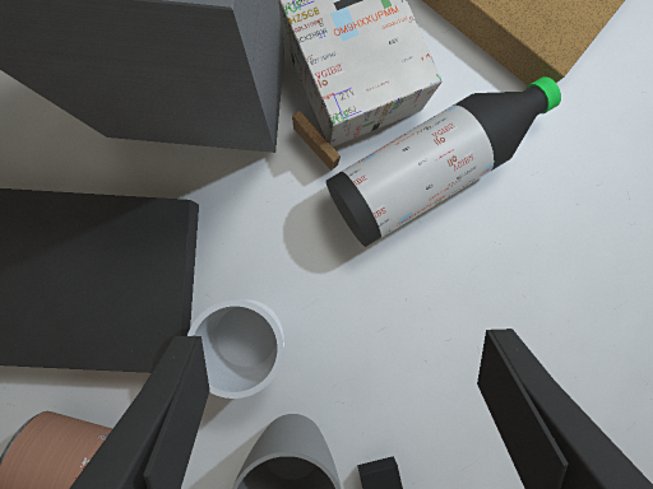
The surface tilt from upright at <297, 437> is 4°.
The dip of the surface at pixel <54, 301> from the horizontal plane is 0°.
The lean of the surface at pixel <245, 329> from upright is 90°.
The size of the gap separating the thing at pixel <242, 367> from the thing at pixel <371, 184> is 0.10 m.
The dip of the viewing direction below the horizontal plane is 87°.
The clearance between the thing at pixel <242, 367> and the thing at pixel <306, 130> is 0.14 m.
